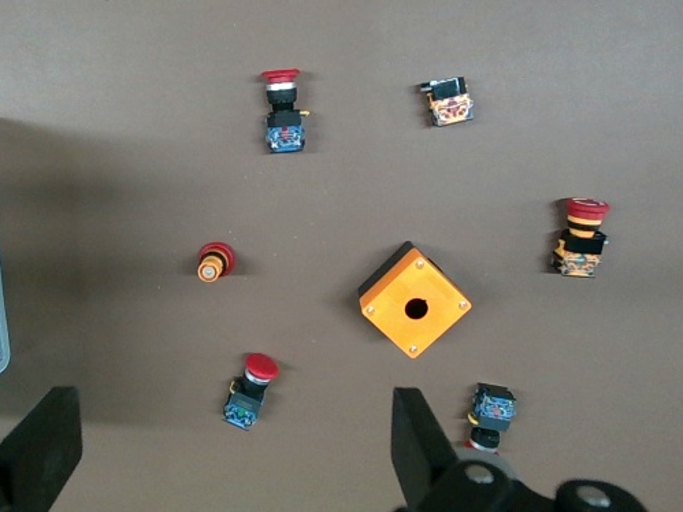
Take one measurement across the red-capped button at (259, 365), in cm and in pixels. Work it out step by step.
Physical span ~ 3.7 cm
Edge pixels: (246, 359), (277, 374)
Span in pixels = sqrt((277 - 246)**2 + (374 - 359)**2) = 34 px
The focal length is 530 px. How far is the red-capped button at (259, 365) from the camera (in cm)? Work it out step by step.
Depth = focal length * physical span / span in pixels = 530 * 3.7 / 34 = 57.7 cm
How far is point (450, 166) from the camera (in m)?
0.527
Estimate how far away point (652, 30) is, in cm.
48.7
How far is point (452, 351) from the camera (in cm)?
57.1
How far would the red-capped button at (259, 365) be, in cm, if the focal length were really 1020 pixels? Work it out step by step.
Depth = focal length * physical span / span in pixels = 1020 * 3.7 / 34 = 111.0 cm
